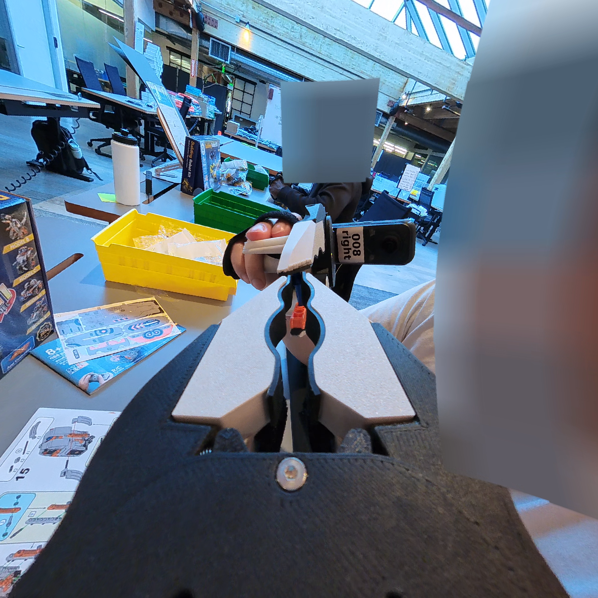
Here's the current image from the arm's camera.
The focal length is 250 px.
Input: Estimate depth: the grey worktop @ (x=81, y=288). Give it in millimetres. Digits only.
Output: 517
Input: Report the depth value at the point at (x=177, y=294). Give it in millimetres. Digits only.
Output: 596
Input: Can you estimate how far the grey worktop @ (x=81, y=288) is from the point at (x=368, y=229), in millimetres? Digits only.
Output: 584
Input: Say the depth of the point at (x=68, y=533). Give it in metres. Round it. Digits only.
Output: 0.05
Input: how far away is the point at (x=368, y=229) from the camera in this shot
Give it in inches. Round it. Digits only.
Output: 10
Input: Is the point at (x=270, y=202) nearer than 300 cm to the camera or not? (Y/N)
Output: Y.
